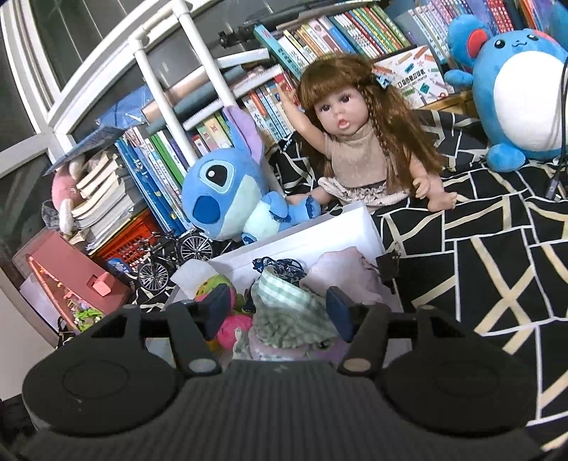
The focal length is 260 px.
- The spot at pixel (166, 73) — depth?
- The spot at pixel (166, 73) sits 23.4 in from the camera.
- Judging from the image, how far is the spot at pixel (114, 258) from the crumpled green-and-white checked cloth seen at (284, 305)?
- The real-world distance between the spot at pixel (114, 258) and the crumpled green-and-white checked cloth seen at (284, 305) is approximately 21.7 in.
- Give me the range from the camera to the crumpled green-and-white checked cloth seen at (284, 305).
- The crumpled green-and-white checked cloth seen at (284, 305) is at a depth of 6.1 in.
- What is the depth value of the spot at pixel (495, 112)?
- The camera is separated from the spot at pixel (495, 112) by 9.1 in.
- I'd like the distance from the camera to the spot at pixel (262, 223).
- The spot at pixel (262, 223) is at a depth of 14.6 in.
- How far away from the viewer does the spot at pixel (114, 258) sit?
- Seen from the camera, the spot at pixel (114, 258) lies at a depth of 21.2 in.
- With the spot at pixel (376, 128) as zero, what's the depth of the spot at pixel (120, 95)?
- The depth gap between the spot at pixel (376, 128) and the farther spot at pixel (120, 95) is 11.4 in.
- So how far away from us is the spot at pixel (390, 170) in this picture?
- The range from the camera to the spot at pixel (390, 170) is 12.6 in.
